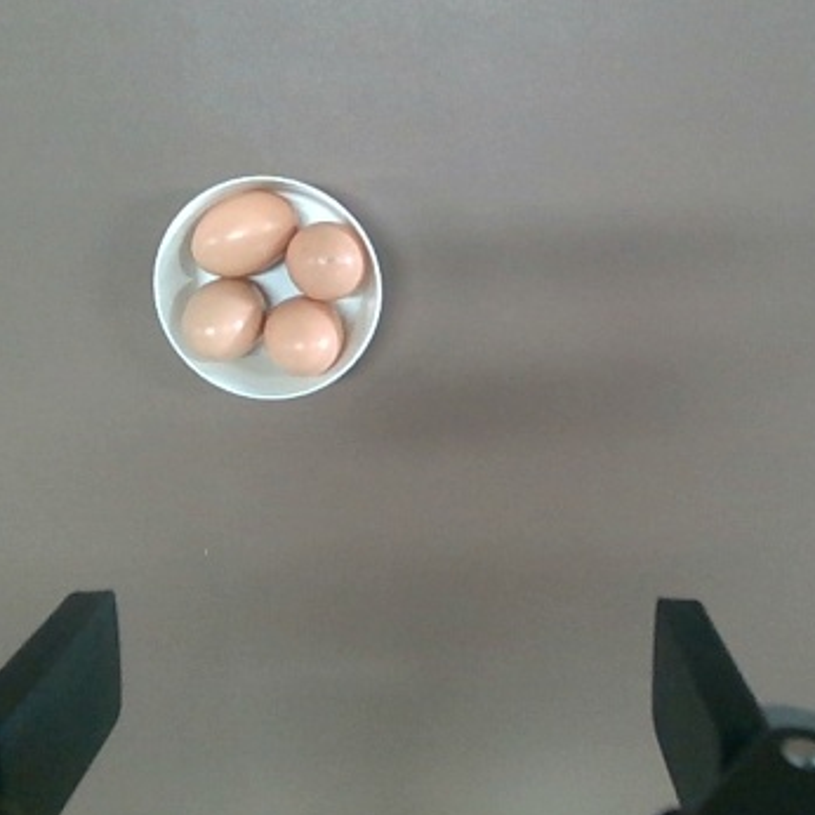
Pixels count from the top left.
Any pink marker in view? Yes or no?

No.

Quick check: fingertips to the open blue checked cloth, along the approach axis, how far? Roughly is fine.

Not found.

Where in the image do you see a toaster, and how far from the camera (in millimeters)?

Not visible.

